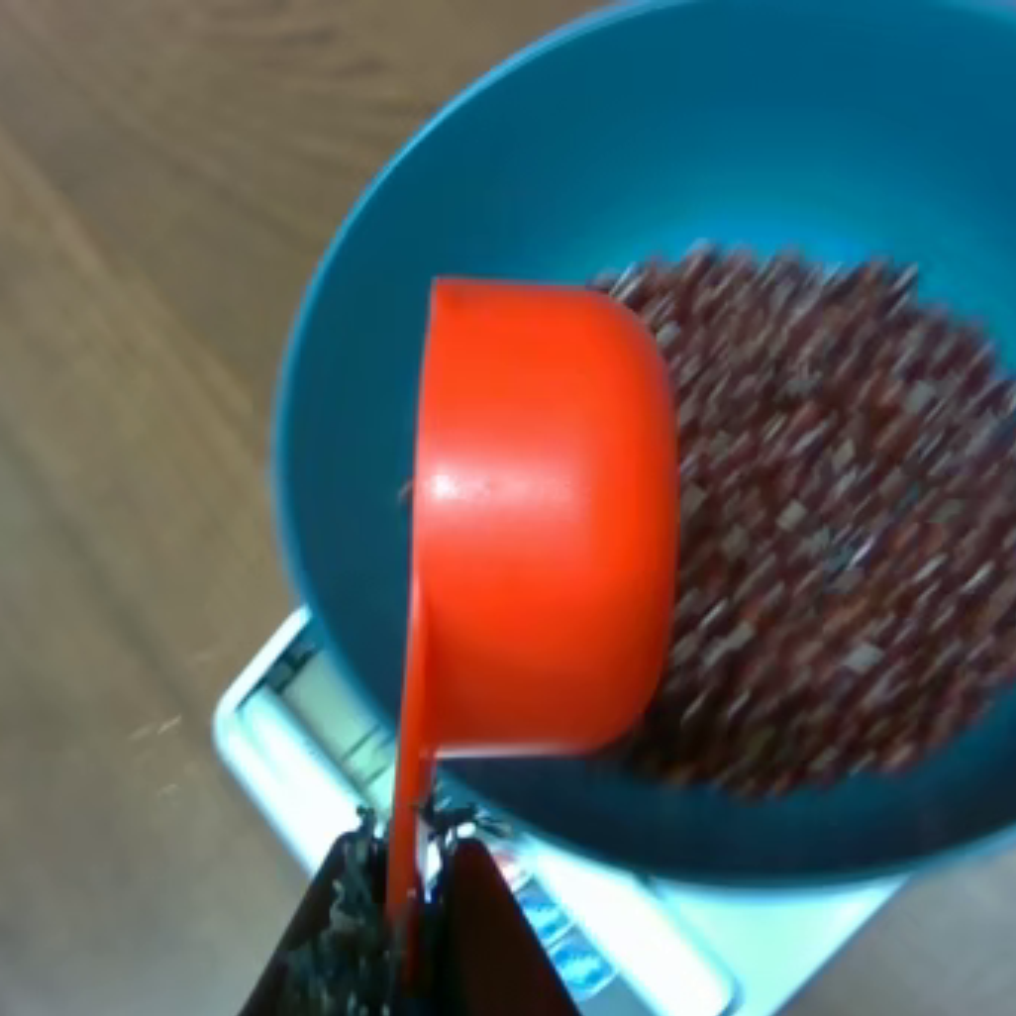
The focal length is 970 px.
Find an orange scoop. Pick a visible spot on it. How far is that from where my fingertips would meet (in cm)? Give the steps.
Where the fingertips would meet: at (433, 884), depth ≈ 9.5 cm
Orange scoop: at (545, 500), depth ≈ 10.1 cm
Forward = object depth - fingertip depth = 10.1 - 9.5 = 0.6 cm
Right of the fingertips ≈ 1.2 cm
Down from the fingertips ≈ -3.8 cm
Total distance = sqrt(forward^2 + right^2 + down^2) = sqrt(0.6^2 + 1.2^2 + (-3.8)^2) = 4.0 cm
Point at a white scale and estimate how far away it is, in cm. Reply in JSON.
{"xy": [684, 961], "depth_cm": 21.3}
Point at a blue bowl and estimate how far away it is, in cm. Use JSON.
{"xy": [955, 135], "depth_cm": 18.7}
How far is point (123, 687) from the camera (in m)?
0.31
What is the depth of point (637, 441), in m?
0.10
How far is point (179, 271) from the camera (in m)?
0.35
